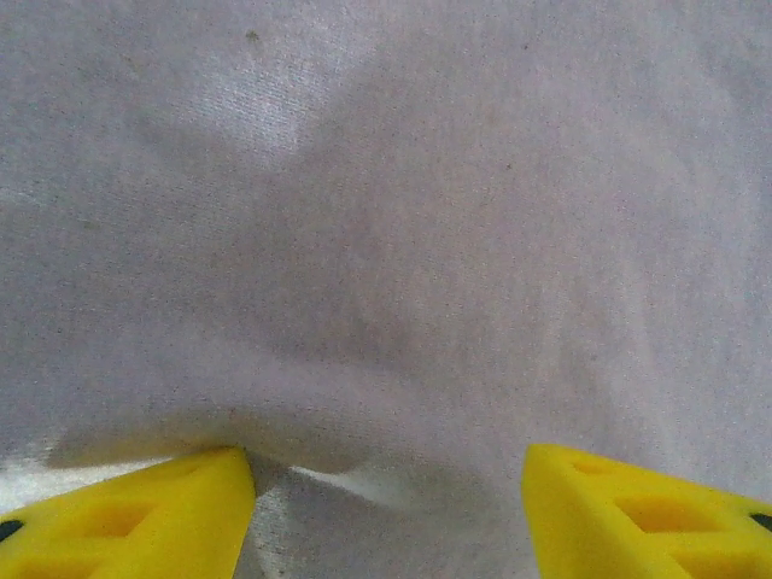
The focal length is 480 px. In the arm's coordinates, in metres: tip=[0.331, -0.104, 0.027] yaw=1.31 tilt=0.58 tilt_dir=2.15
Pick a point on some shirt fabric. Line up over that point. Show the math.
Shirt fabric: at (398, 241)
Spot straight below the gripper: (367, 455)
Error right in the picture ≈ 0.007 m
Error up in the picture ≈ 0.045 m
Picture right, in the arm's axes = (cos(yaw), sin(yaw)) = (cos(1.31), sin(1.31)) = (0.258, 0.966)
Picture up, in the arm's axes = (-sin(yaw), cos(yaw)) = (-0.966, 0.258)
Move = error right × picture right + error up × picture up = 0.007 × (0.258, 0.966) + 0.045 × (-0.966, 0.258) = (-0.042, 0.018) m
Target = tip + move = (0.331, -0.104) + (-0.042, 0.018) = (0.289, -0.086) m
Distance to move = √((-0.042)² + 0.018²) = 0.046 m
Lined up before moving (within 0.02 m)? 0.046 ≥ 0.02, so no
